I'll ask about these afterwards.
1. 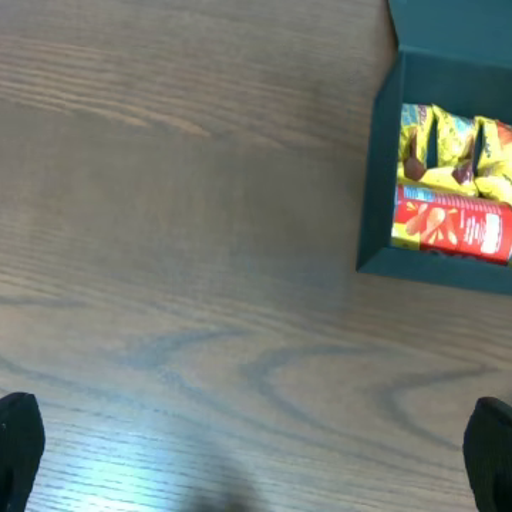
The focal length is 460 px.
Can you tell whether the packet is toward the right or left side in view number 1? Right
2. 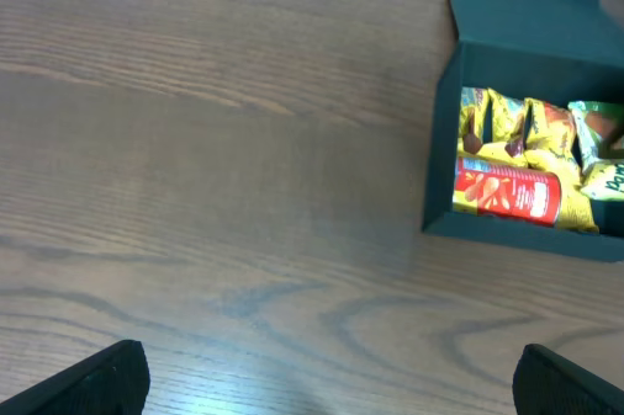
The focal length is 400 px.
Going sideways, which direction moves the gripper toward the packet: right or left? Right
